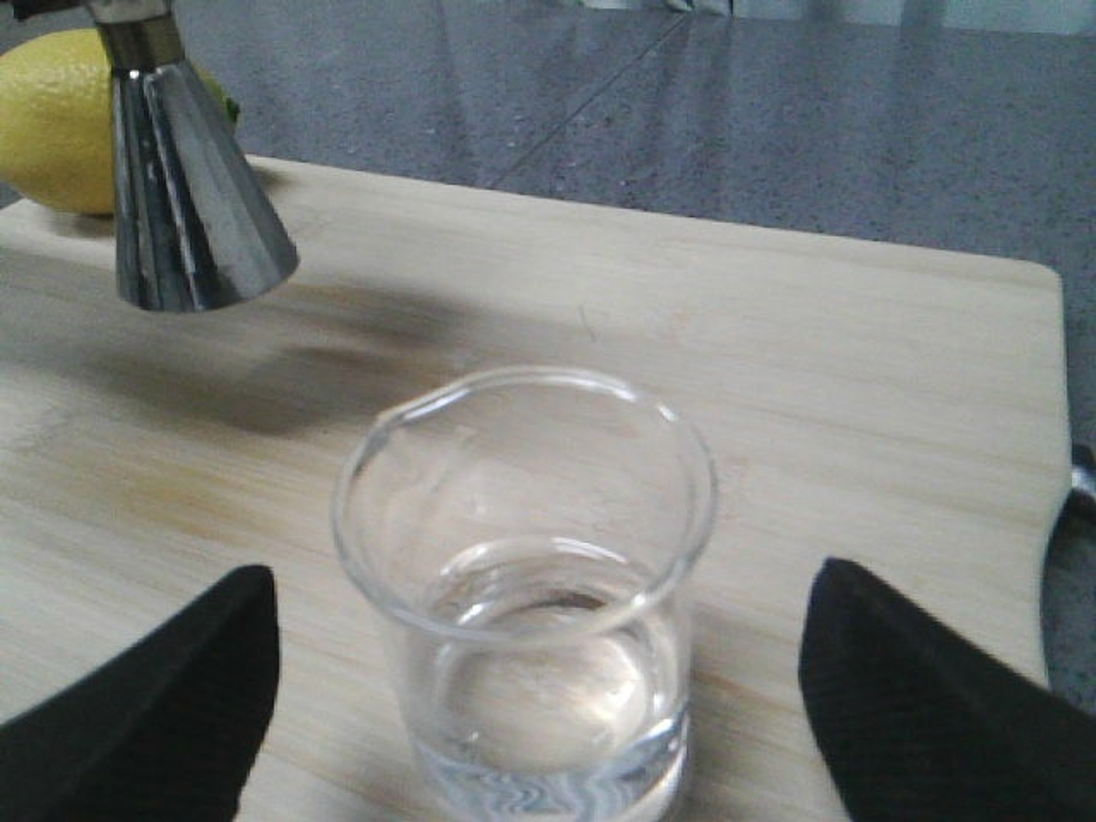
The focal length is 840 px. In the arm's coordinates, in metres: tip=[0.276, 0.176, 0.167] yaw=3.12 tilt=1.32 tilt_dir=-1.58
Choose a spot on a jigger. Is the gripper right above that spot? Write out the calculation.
Jigger: pixel (202, 240)
Going straight down, the gripper lands at: (568, 761)
Error right in the picture ~ -0.078 m
Error up in the picture ~ 0.100 m
Picture right, in the arm's axes = (cos(yaw), sin(yaw)) = (cos(3.12), sin(3.12)) = (-1.000, 0.022)
Picture up, in the arm's axes = (-sin(yaw), cos(yaw)) = (-0.022, -1.000)
Move = error right * picture right + error up * picture up = -0.078 * (-1.000, 0.022) + 0.100 * (-0.022, -1.000) = (0.076, -0.102) m
New position = tip + move = (0.276, 0.176) + (0.076, -0.102) = (0.352, 0.074) m
Distance to move = sqrt(0.076**2 + (-0.102)**2) = 0.127 m
Lined up (within 0.02 m)? 0.127 >= 0.02, so no
